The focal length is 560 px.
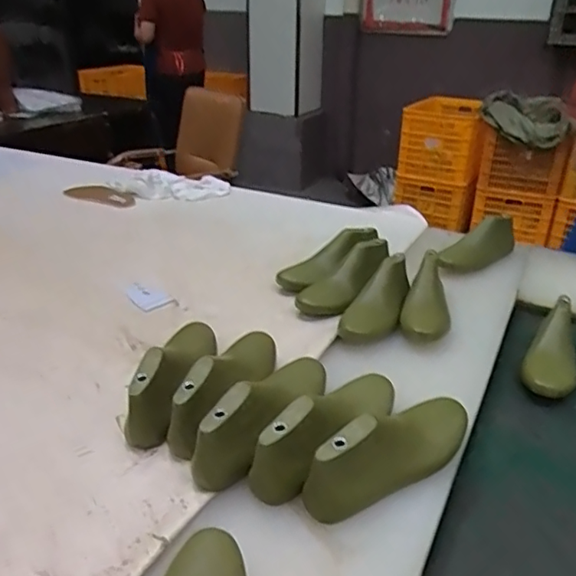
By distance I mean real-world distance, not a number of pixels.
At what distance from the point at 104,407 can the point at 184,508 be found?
0.691 feet

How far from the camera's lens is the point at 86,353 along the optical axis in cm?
85.9

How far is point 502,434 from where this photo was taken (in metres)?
0.76

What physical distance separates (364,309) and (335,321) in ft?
0.17

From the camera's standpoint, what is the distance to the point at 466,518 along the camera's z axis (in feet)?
2.11

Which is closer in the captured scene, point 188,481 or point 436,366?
point 188,481

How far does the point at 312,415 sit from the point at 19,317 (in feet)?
1.75

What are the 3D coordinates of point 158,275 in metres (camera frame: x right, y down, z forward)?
(-0.329, -0.032, 1.417)

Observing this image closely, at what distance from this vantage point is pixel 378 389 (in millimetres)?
730

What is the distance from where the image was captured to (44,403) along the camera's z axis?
0.78 metres

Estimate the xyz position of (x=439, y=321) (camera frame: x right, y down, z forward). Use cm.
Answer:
(24.2, 5.3, 89.3)

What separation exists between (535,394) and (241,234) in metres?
0.79

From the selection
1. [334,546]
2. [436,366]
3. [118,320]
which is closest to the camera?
[334,546]

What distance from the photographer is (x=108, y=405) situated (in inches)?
29.34

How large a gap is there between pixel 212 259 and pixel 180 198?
19.3 centimetres

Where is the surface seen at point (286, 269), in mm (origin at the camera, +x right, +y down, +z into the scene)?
(-4, -35, 1050)

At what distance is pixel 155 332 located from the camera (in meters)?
0.93

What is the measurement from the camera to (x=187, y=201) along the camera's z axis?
4.855ft

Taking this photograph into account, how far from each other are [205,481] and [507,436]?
41.7 centimetres

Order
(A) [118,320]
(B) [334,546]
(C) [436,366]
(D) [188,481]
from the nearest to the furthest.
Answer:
(B) [334,546]
(D) [188,481]
(C) [436,366]
(A) [118,320]

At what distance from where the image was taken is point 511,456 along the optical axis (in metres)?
0.73

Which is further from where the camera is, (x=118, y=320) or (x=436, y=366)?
(x=118, y=320)

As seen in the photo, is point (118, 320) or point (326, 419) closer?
point (326, 419)
